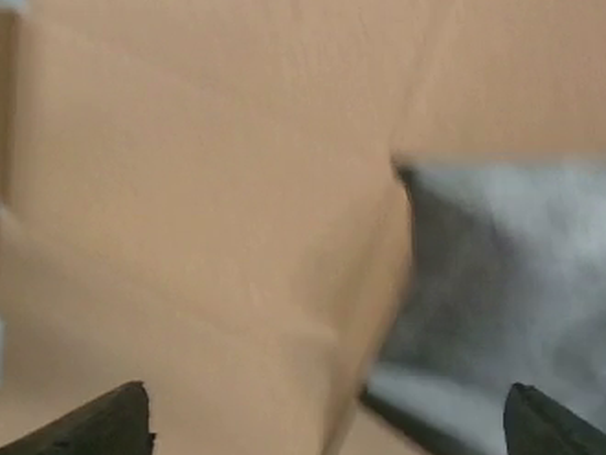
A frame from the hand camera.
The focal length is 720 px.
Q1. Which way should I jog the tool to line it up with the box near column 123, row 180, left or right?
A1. left

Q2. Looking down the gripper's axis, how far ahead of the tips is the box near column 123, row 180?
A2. 74 mm

